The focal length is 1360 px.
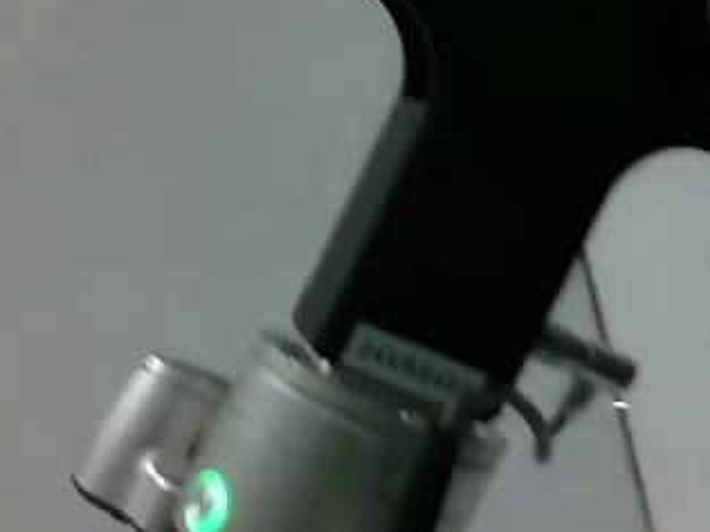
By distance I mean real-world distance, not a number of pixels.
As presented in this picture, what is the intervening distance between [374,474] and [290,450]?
0.66 inches

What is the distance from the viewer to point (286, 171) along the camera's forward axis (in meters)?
0.827

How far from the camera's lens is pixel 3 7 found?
2.650 ft

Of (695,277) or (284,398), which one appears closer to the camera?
(284,398)

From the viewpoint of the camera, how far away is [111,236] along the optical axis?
78.4cm

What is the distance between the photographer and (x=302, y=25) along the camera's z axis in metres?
0.860

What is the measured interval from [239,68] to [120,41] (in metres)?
0.071

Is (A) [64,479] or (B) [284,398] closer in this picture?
(B) [284,398]

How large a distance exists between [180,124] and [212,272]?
0.304 feet

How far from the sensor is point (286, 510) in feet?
0.864

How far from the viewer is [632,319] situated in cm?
80.1

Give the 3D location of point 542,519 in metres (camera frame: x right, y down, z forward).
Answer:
(0.111, 0.152, 0.801)

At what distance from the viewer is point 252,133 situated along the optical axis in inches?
32.61

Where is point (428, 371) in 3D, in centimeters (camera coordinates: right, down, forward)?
(1.4, 2.1, 26.5)

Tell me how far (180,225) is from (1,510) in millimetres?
187

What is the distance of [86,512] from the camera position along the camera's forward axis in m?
0.731

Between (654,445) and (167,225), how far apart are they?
313 millimetres

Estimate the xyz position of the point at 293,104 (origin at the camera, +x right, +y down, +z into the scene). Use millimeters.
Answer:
(-37, -99, 841)

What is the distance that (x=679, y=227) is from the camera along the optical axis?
750 millimetres

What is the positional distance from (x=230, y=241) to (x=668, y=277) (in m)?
0.255
